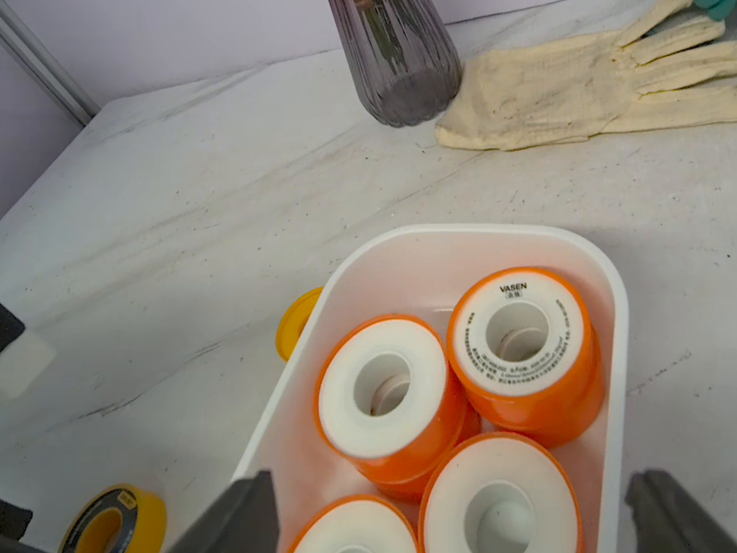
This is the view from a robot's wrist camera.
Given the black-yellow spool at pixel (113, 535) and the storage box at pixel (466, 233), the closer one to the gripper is the storage box.
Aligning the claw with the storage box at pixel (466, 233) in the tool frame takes 1.0 cm to the right and 5.3 cm down.
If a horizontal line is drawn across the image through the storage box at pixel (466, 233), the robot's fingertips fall below it.
